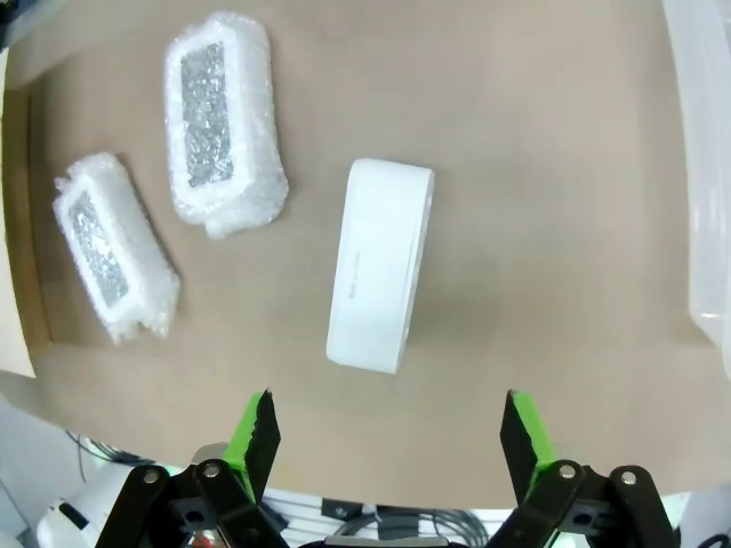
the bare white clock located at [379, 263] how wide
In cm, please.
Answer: About 4.9 centimeters.
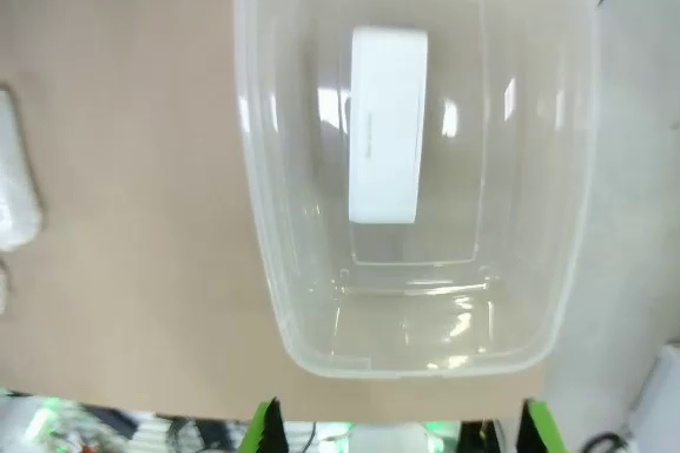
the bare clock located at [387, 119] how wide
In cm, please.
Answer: About 4.7 centimeters.
